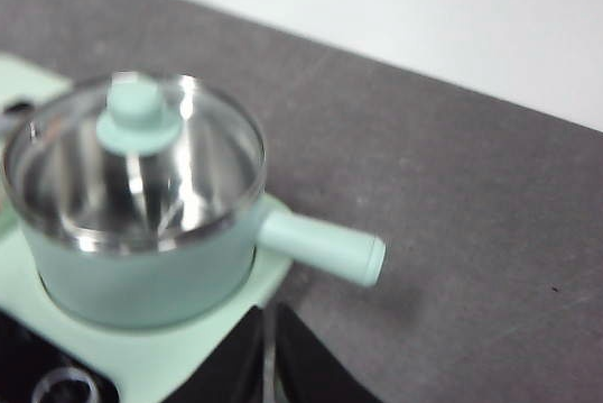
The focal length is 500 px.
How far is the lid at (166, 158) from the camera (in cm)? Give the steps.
Actual span ≈ 15.2 cm
Edges: (3, 172), (264, 151)
Span in the image = √((264 − 3)² + (172 − 151)²) = 262 px
Depth = focal length × actual span ÷ span in the image = 500 × 15.2 ÷ 262 = 29.0 cm
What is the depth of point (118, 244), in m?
0.261
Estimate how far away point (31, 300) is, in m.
0.332
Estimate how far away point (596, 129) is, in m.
0.634
